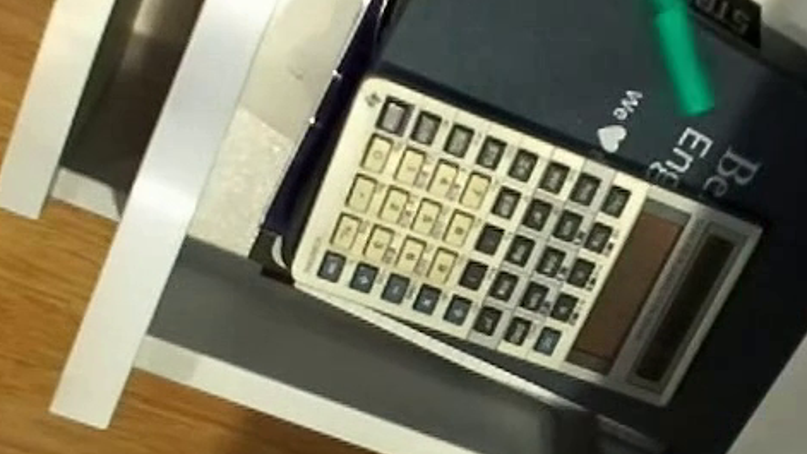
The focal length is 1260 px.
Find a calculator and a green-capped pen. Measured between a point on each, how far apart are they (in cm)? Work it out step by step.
Calculator: pixel (502, 242), depth ~ 39.3 cm
Green-capped pen: pixel (694, 96), depth ~ 37.1 cm
Difference across the image ~ 7.0 cm
Depth difference = 39.3 - 37.1 = 2.2 cm
Total distance = sqrt(difference across the image**2 + depth difference**2) = sqrt(7.0**2 + 2.2**2) = 7.3 cm
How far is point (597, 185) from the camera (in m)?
0.387
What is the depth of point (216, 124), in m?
0.320
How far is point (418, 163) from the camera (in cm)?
37.5
